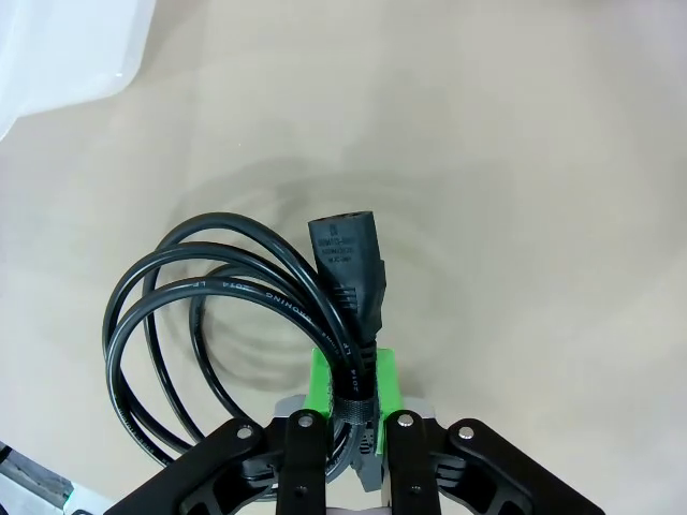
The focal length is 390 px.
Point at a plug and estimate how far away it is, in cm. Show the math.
Location: (349, 259)
Edges: (334, 297), (385, 286)
Size in the image = sqrt((385 - 334)^2 + (297 - 286)^2) = 52 px
Real size: about 1.8 cm
Depth = focal length * real size / size in the image = 390 * 1.8 / 52 = 13.5 cm
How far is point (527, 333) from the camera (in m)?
0.198
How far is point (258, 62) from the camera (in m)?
0.158
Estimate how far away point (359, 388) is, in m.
0.134
